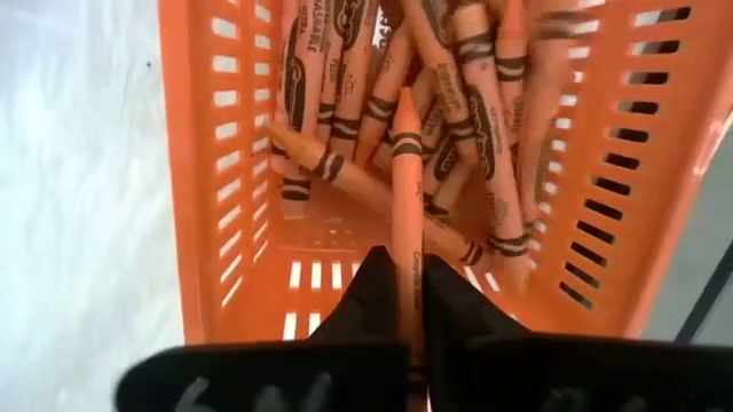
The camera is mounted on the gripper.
Input: Estimate depth: pixel (425, 293).
[a] 51.8 cm
[b] 8.7 cm
[c] 15.8 cm
[d] 28.6 cm
Output: b
Input: Estimate depth: pixel (625, 286).
[a] 5.8 cm
[b] 10.0 cm
[c] 17.4 cm
[d] 3.4 cm
Output: b
Input: Estimate depth: pixel (192, 245).
[a] 4.1 cm
[b] 7.4 cm
Output: b
Input: Estimate depth: pixel (591, 97).
[a] 3.2 cm
[b] 11.0 cm
[c] 1.7 cm
[d] 5.9 cm
Output: b
